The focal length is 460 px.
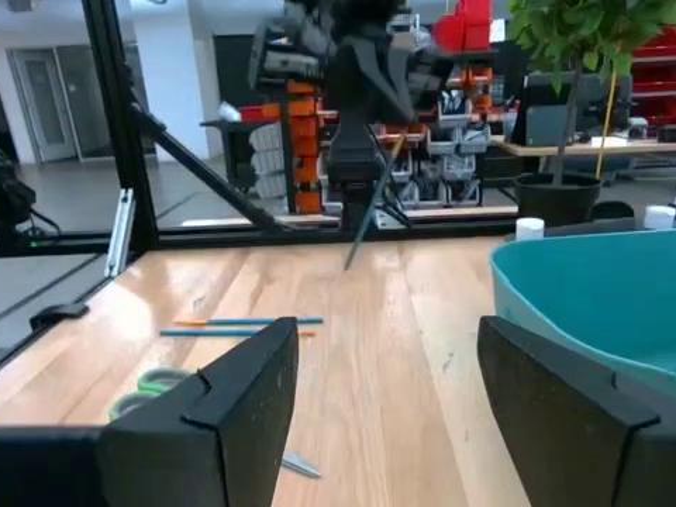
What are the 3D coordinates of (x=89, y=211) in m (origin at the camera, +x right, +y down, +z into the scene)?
(-1.880, -0.315, 3.452)

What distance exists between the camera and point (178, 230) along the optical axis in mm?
795

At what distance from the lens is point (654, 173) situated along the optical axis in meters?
4.238

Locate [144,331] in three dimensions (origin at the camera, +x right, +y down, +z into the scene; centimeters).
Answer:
(-21.2, 8.5, 49.8)

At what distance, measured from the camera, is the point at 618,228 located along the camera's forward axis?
0.511m

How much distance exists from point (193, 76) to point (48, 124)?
1.679 meters

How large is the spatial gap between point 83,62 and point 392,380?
5.567 m

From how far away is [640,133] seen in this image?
7.444ft

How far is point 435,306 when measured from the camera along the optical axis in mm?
518

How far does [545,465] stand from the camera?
0.254 ft

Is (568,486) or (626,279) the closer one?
(568,486)

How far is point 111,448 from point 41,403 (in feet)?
1.433

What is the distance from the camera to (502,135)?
2.408 meters

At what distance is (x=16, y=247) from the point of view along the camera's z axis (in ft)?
2.501

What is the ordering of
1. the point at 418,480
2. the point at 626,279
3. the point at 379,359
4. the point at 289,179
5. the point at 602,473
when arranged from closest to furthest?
the point at 602,473, the point at 418,480, the point at 626,279, the point at 379,359, the point at 289,179

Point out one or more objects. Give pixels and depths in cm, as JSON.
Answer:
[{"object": "brush", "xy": [359, 231], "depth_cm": 73.9}, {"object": "table", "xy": [355, 338], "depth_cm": 46.1}]

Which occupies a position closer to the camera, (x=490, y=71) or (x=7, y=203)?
(x=7, y=203)

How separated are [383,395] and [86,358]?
300 mm
